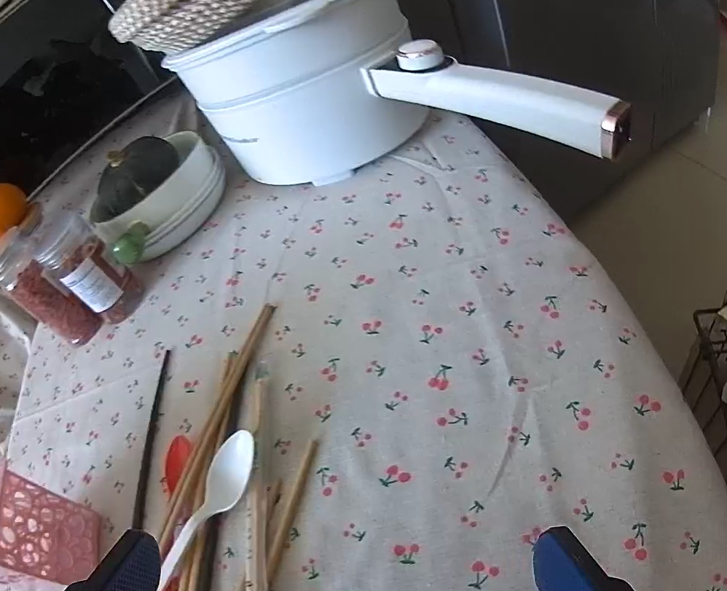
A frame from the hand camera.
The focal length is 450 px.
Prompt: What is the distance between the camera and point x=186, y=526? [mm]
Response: Approx. 236 mm

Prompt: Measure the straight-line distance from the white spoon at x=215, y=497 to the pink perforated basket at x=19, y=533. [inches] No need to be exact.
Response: Approx. 6 in

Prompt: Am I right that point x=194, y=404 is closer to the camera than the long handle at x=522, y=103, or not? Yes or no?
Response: No

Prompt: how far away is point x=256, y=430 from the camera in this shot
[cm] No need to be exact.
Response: Approx. 28 cm

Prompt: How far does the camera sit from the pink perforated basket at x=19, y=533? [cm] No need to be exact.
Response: Approx. 20 cm

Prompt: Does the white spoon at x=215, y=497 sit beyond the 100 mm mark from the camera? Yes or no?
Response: Yes

